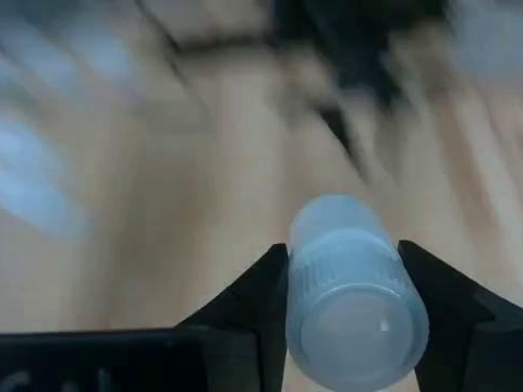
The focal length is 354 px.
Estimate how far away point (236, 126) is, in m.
0.52
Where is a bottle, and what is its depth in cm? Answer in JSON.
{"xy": [354, 284], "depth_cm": 7.5}
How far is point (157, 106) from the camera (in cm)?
56.4
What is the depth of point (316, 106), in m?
0.52
